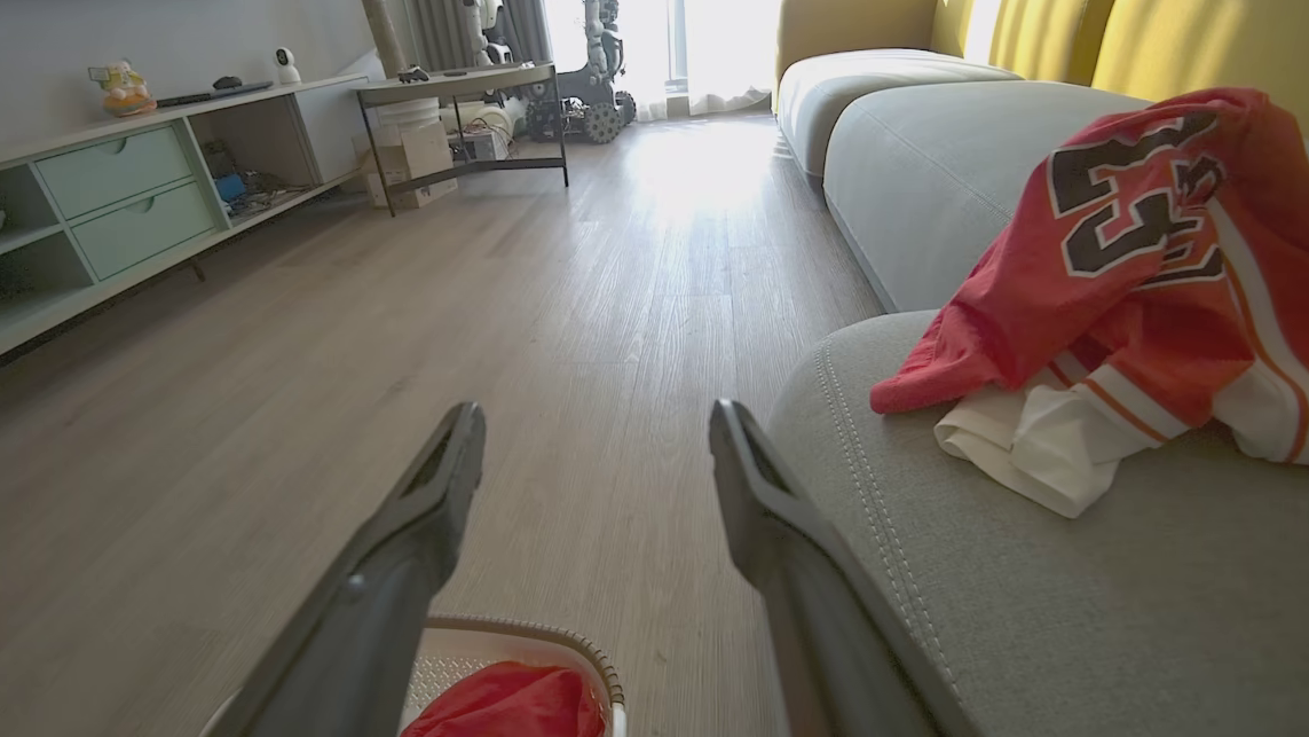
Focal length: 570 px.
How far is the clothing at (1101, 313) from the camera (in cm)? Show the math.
Physical size ≈ 16.1 cm
Edges: (1066, 143), (1131, 452)
Size in the image = √((1131 - 1066)² + (452 - 143)²) = 316 px
Distance from the camera = focal length × physical size / size in the image = 570 × 16.1 / 316 = 29.0 cm
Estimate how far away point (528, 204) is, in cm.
224.5
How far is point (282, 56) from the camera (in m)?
2.285
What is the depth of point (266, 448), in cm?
101.4
